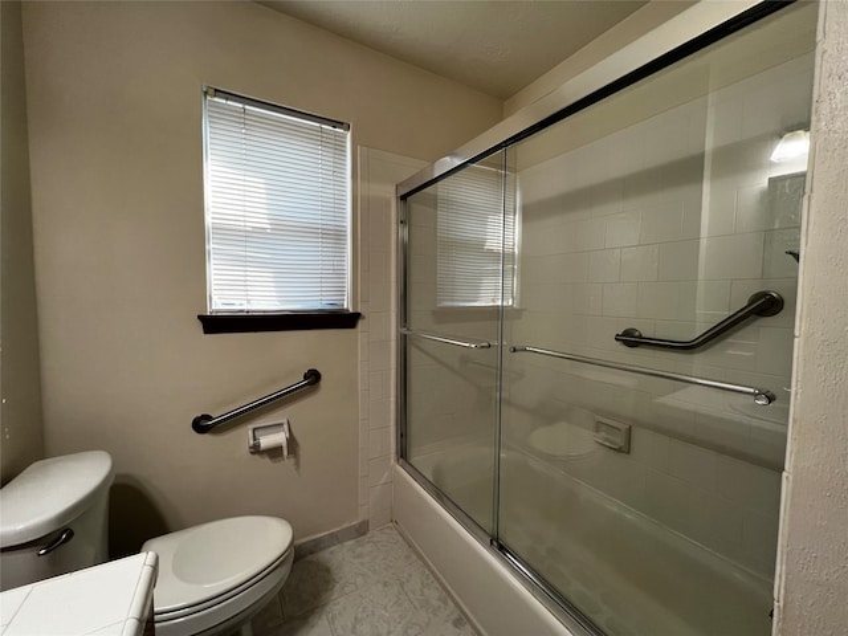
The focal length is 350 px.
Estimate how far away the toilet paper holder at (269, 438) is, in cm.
150.7
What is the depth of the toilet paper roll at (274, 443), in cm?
149.1
